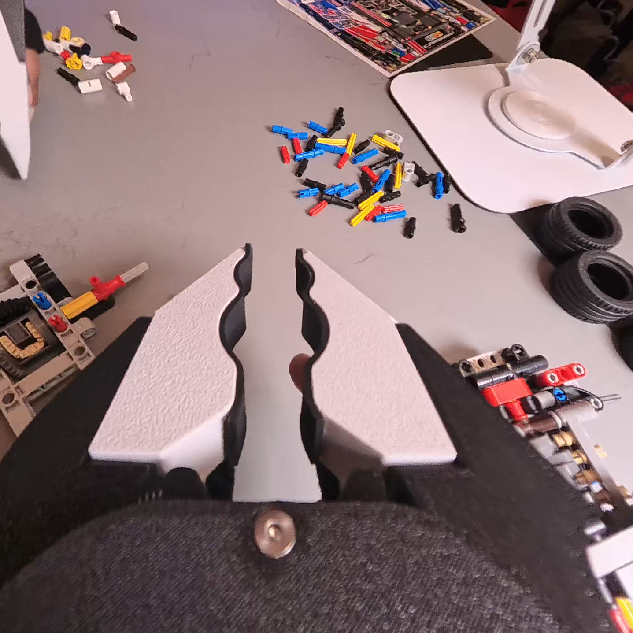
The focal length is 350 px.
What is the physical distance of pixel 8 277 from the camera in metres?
0.18

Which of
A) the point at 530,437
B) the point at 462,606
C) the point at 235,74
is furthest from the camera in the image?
the point at 235,74

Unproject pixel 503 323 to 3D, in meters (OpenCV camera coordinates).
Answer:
(0.112, 0.002, 0.234)

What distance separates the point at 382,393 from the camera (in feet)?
0.26

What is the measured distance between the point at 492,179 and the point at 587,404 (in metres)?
0.18

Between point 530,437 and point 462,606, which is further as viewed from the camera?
point 530,437

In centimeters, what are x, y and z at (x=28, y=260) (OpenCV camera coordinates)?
(-15.7, -3.1, 17.3)

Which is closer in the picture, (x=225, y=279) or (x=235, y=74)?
(x=225, y=279)

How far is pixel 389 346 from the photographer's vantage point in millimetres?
90

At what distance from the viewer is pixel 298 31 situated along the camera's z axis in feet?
1.08

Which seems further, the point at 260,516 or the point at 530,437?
the point at 530,437

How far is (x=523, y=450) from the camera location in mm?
72

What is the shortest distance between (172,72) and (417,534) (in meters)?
0.35

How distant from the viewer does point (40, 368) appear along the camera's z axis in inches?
5.91

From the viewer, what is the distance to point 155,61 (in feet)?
0.90

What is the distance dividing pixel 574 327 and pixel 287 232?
0.19 metres

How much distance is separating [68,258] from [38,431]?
16.9 centimetres

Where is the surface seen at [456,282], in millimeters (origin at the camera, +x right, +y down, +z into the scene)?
(88, -24, 240)

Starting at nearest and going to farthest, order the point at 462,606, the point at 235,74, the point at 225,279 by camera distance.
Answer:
the point at 462,606 → the point at 225,279 → the point at 235,74

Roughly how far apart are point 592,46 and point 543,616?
2583 mm

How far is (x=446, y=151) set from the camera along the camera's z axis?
287 millimetres

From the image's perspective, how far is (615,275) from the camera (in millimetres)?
245

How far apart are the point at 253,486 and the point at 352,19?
1.443 feet
